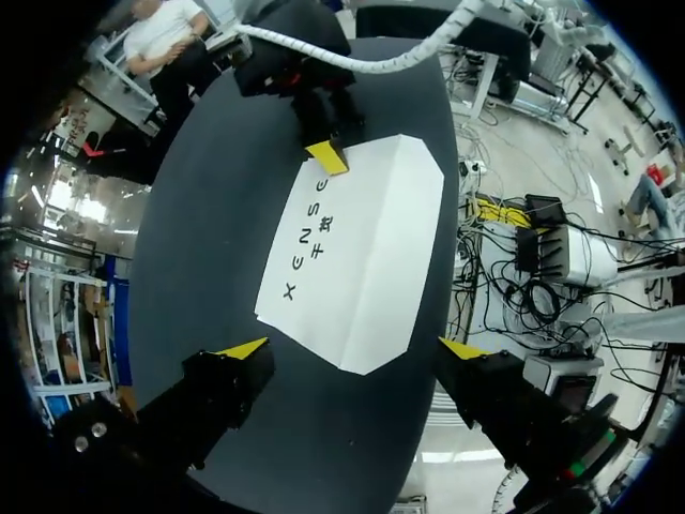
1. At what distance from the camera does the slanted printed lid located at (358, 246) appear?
16.8 cm.
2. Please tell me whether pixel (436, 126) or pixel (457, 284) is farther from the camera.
Pixel (457, 284).
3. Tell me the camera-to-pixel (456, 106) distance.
104.7 cm.
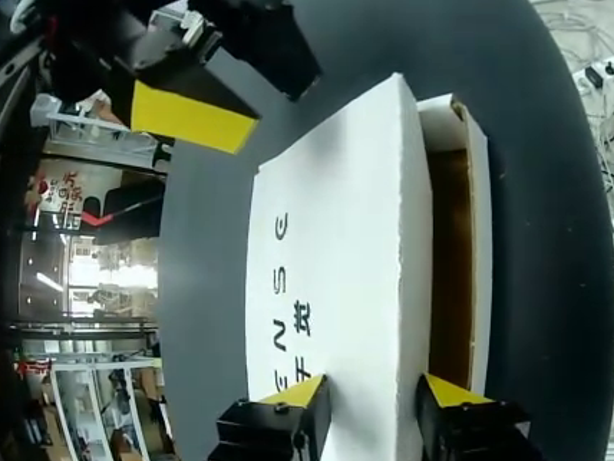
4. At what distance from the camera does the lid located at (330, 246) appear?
12.6 cm.
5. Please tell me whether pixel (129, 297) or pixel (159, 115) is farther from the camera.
Pixel (129, 297).
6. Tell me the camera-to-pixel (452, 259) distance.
12.6 cm.
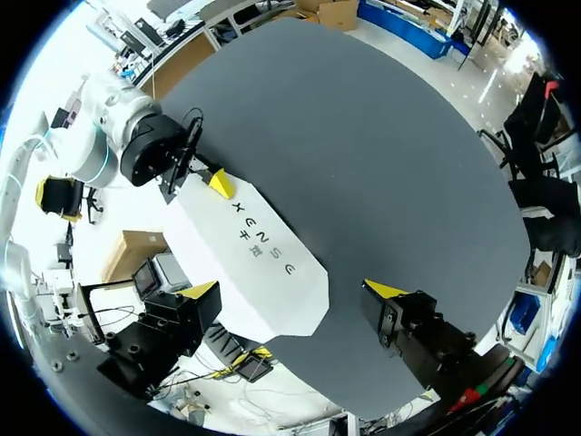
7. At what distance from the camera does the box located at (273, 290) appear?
19.4 cm.
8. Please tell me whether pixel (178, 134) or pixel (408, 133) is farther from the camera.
Pixel (408, 133).
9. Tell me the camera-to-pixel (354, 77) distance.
34.1 cm.
